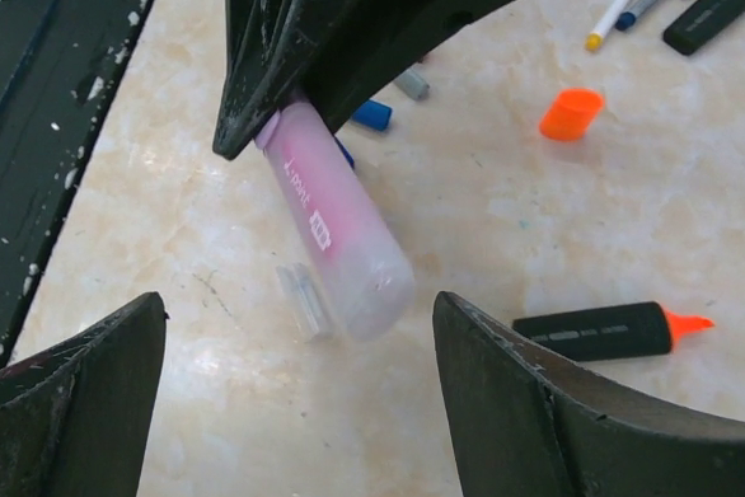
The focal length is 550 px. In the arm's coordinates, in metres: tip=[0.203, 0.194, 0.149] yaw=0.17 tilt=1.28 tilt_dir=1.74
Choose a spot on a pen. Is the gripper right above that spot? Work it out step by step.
Pen: at (338, 228)
Where the gripper would land: (298, 389)
Gap right in the image ≈ 0.008 m
Gap up in the image ≈ 0.014 m
Image right, in the arm's axes = (cos(yaw), sin(yaw)) = (cos(0.17), sin(0.17)) = (0.986, 0.169)
Image up, in the arm's axes = (-sin(yaw), cos(yaw)) = (-0.169, 0.986)
Move = gap right × image right + gap up × image up = 0.008 × (0.986, 0.169) + 0.014 × (-0.169, 0.986) = (0.006, 0.015) m
New position = tip + move = (0.203, 0.194) + (0.006, 0.015) = (0.209, 0.209) m
Distance to move = √(0.006² + 0.015²) = 0.016 m
Lined up (within 0.02 m)? 0.016 < 0.02, so yes
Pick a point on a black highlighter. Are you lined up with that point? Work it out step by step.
Black highlighter: at (608, 329)
Where the gripper would land: (298, 389)
Gap right in the image ≈ 0.154 m
Gap up in the image ≈ 0.026 m
Image right, in the arm's axes = (cos(yaw), sin(yaw)) = (cos(0.17), sin(0.17)) = (0.986, 0.169)
Image up, in the arm's axes = (-sin(yaw), cos(yaw)) = (-0.169, 0.986)
Move = gap right × image right + gap up × image up = 0.154 × (0.986, 0.169) + 0.026 × (-0.169, 0.986) = (0.147, 0.052) m
New position = tip + move = (0.203, 0.194) + (0.147, 0.052) = (0.350, 0.246) m
Distance to move = √(0.147² + 0.052²) = 0.156 m
Lined up (within 0.02 m)? 0.156 ≥ 0.02, so no
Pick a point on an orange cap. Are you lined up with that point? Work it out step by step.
Orange cap: at (571, 113)
Where the gripper would land: (298, 389)
Gap right in the image ≈ 0.153 m
Gap up in the image ≈ 0.148 m
Image right, in the arm's axes = (cos(yaw), sin(yaw)) = (cos(0.17), sin(0.17)) = (0.986, 0.169)
Image up, in the arm's axes = (-sin(yaw), cos(yaw)) = (-0.169, 0.986)
Move = gap right × image right + gap up × image up = 0.153 × (0.986, 0.169) + 0.148 × (-0.169, 0.986) = (0.126, 0.172) m
New position = tip + move = (0.203, 0.194) + (0.126, 0.172) = (0.329, 0.366) m
Distance to move = √(0.126² + 0.172²) = 0.213 m
Lined up (within 0.02 m)? 0.213 ≥ 0.02, so no
